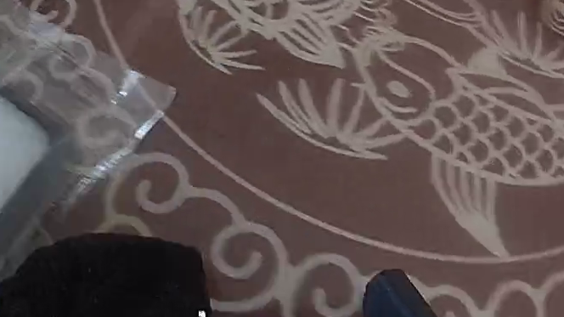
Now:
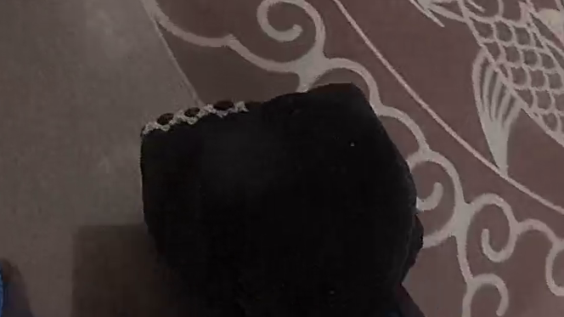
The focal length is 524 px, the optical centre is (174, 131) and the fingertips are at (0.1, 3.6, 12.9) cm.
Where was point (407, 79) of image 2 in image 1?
[377, 237]
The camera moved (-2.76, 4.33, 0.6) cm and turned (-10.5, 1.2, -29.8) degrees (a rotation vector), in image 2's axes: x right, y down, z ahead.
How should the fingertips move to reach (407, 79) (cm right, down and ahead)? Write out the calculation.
In image 1: (377, 237)
Lens distortion: too large to triangulate
Depth by eye ~ 13.7 cm
Right of the camera ~ 6.6 cm
Down from the camera ~ -1.5 cm
From the fingertips = (right, down, depth) - fingertips = (6.6, -1.5, 13.7) - (0.1, 3.6, 12.9) = (6.5, -5.1, 0.8) cm
Between the fingers? no
